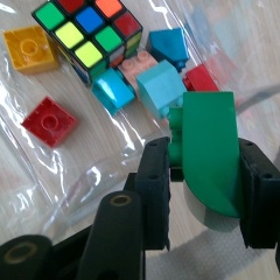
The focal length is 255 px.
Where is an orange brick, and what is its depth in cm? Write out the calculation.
Position in the image: (31, 49)
Endpoints: (10, 54), (51, 45)
Size in pixels = sqrt((51 - 10)^2 + (54 - 45)^2) = 42 px
True size: about 3.3 cm
Depth = focal length * true size / size in pixels = 255 * 3.3 / 42 = 20.0 cm
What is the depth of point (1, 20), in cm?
22.2
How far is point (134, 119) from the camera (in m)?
0.248
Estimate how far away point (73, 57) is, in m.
0.184
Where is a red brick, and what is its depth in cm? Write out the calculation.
Position in the image: (49, 120)
Endpoints: (34, 109), (65, 136)
Size in pixels = sqrt((65 - 34)^2 + (136 - 109)^2) = 41 px
True size: about 3.3 cm
Depth = focal length * true size / size in pixels = 255 * 3.3 / 41 = 20.5 cm
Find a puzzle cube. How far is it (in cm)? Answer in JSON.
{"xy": [86, 32], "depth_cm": 18.3}
